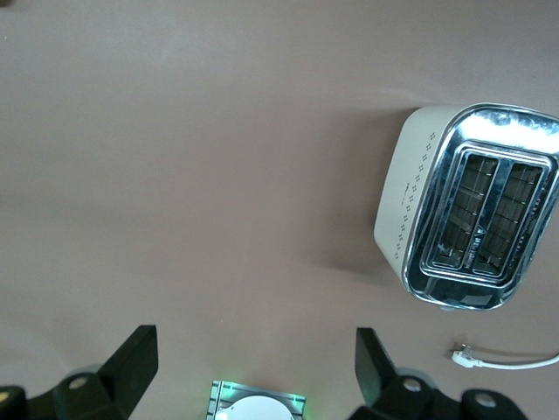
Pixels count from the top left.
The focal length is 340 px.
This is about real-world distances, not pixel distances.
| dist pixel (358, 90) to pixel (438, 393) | 49.7 cm |
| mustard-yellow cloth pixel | not in view |
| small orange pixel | small orange not found |
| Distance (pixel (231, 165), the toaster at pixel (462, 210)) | 35.3 cm |
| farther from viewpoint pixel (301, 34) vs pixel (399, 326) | pixel (399, 326) |
